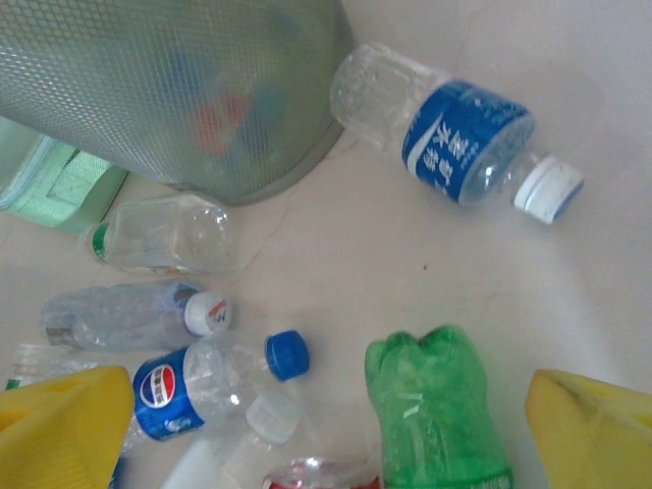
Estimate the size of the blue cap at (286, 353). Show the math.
Actual size ≈ 2.9 cm
Edge pixels: (280, 333), (294, 376)
Apparent size = √((294 − 280)² + (376 − 333)²) = 45 px
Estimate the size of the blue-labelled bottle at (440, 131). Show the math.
Actual size ≈ 16.2 cm
Edge pixels: (332, 84), (577, 192)
Apparent size = √((577 − 332)² + (192 − 84)²) = 268 px
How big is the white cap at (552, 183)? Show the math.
Actual size ≈ 3.0 cm
Edge pixels: (531, 215), (566, 164)
Apparent size = √((566 − 531)² + (215 − 164)²) = 62 px
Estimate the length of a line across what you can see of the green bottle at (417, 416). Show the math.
Actual size ≈ 5.2 cm
Edge pixels: (380, 424), (486, 404)
Apparent size = √((486 − 380)² + (424 − 404)²) = 108 px
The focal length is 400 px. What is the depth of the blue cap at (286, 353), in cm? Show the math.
Distance = focal length × actual size ÷ apparent size = 400 × 2.9 ÷ 45 = 25.8 cm
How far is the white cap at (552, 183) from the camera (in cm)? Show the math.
Distance = focal length × actual size ÷ apparent size = 400 × 3.0 ÷ 62 = 19.4 cm
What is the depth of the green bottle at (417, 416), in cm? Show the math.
Distance = focal length × actual size ÷ apparent size = 400 × 5.2 ÷ 108 = 19.3 cm
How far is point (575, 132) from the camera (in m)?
0.24
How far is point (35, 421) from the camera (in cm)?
6.6
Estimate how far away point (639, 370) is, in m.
0.20
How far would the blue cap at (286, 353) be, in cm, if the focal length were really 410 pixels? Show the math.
Distance = focal length × actual size ÷ apparent size = 410 × 2.9 ÷ 45 = 26.4 cm
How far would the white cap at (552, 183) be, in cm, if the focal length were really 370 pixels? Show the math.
Distance = focal length × actual size ÷ apparent size = 370 × 3.0 ÷ 62 = 17.9 cm
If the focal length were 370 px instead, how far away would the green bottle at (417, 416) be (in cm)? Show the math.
Distance = focal length × actual size ÷ apparent size = 370 × 5.2 ÷ 108 = 17.8 cm
